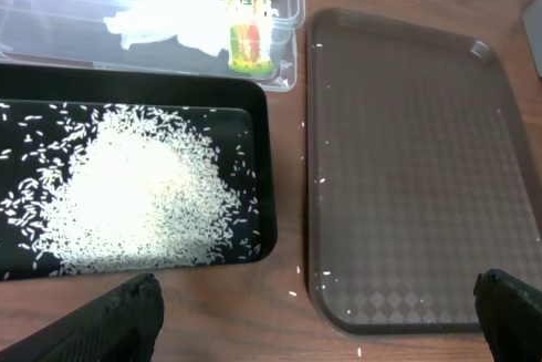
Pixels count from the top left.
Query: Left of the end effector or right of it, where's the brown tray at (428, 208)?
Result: right
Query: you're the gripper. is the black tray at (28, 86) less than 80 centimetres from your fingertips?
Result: Yes
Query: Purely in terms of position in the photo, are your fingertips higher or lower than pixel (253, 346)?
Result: Higher
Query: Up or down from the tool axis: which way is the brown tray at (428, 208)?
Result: down
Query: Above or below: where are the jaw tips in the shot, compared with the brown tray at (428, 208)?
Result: Below
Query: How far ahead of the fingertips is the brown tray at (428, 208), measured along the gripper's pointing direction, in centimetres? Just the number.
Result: 26.8
